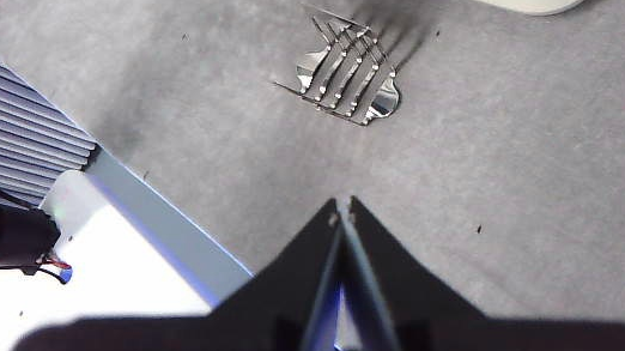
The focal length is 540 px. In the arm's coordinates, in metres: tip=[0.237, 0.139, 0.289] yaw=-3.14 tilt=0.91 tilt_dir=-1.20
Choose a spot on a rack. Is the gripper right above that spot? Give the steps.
Rack: pixel (345, 72)
Where the gripper would land: (521, 331)
Error right in the picture ≈ -0.122 m
Error up in the picture ≈ 0.215 m
Picture right, in the arm's axes = (cos(yaw), sin(yaw)) = (cos(-3.14), sin(-3.14)) = (-1.000, -0.002)
Picture up, in the arm's axes = (-sin(yaw), cos(yaw)) = (0.002, -1.000)
Move = error right × picture right + error up × picture up = -0.122 × (-1.000, -0.002) + 0.215 × (0.002, -1.000) = (0.122, -0.215) m
New position = tip + move = (0.237, 0.139) + (0.122, -0.215) = (0.359, -0.076) m
Distance to move = √(0.122² + (-0.215)²) = 0.247 m
Lined up (within 0.02 m)? 0.247 ≥ 0.02, so no
